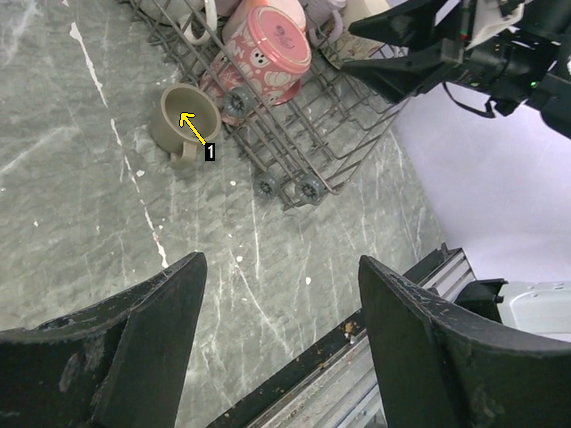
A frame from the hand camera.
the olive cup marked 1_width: 7.7cm
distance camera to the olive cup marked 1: 39.4cm
